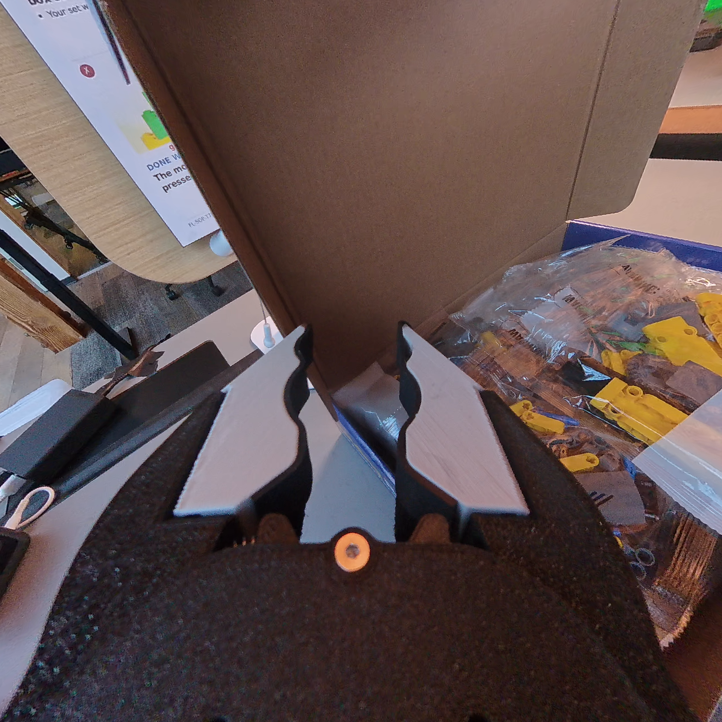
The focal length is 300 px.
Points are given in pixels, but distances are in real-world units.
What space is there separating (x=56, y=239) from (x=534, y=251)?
178.45 inches

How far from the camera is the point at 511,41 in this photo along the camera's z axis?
15.9cm

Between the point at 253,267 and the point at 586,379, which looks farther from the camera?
the point at 586,379

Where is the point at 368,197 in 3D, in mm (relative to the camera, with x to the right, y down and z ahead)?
(4, -86, 160)

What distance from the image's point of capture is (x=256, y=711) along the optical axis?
3.7 cm

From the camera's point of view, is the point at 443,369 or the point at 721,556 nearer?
the point at 443,369

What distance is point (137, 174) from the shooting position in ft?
0.658

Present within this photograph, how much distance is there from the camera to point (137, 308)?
85.41 inches

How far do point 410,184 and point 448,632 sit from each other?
189 mm

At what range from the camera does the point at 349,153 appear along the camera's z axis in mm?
143

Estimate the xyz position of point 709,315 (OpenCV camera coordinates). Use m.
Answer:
(0.235, -0.031, 0.204)

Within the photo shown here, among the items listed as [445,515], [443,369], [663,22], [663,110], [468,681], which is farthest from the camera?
[663,110]

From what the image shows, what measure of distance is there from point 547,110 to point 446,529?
0.263 meters

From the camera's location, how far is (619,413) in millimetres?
178

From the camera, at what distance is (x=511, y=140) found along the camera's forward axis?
196mm

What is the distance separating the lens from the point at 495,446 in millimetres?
77

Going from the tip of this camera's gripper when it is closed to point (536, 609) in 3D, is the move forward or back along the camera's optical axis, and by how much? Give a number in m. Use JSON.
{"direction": "back", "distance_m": 0.107}

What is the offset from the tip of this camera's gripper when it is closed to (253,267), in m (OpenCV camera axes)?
(-0.051, -0.030, -0.008)

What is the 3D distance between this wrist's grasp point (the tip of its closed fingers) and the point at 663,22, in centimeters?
28.3

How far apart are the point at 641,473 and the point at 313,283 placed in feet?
0.688

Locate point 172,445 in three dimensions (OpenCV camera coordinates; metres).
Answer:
(-0.048, 0.021, 0.076)

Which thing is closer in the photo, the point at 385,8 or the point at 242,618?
the point at 242,618

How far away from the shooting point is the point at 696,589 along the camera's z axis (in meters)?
0.133

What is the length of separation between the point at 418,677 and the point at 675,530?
189 millimetres

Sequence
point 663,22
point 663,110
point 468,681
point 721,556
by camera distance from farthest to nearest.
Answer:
point 663,110 > point 663,22 > point 721,556 > point 468,681

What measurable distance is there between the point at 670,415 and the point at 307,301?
0.213 meters

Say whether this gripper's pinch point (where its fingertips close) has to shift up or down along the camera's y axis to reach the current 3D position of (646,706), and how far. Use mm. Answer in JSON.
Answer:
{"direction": "down", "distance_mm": 58}
